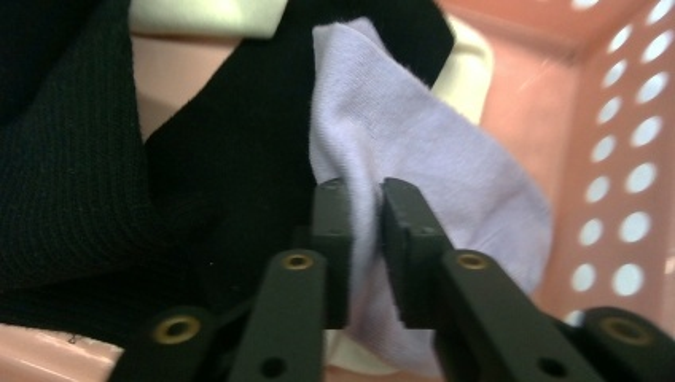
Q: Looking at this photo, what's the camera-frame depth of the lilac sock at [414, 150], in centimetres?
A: Around 10.9 cm.
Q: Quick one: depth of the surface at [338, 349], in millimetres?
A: It's about 105 mm away.
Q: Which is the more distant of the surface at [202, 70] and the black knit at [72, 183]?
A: The surface at [202, 70] lies farther out.
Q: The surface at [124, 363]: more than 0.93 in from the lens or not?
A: Yes.
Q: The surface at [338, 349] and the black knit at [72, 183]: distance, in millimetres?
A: Straight line: 89 mm.
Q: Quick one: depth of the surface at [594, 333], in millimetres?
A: About 54 mm.
